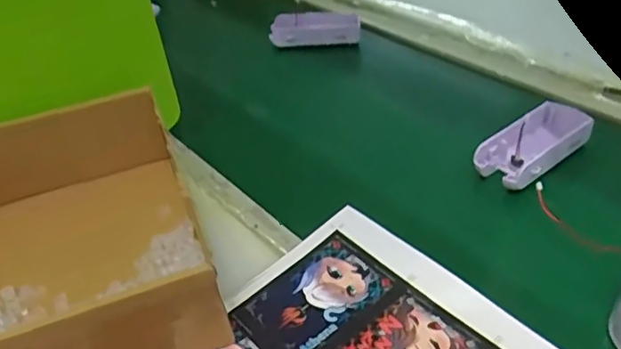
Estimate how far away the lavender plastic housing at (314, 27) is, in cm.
74.7
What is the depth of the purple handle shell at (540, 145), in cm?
50.6
